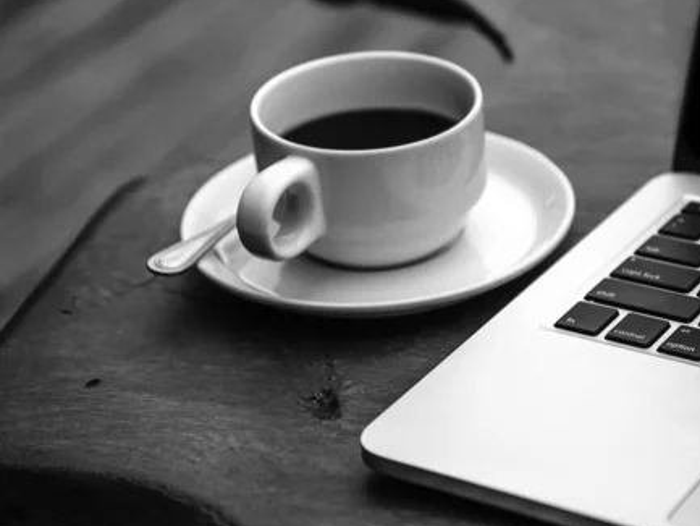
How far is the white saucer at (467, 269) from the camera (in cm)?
85.7
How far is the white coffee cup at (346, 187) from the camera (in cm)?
83.5
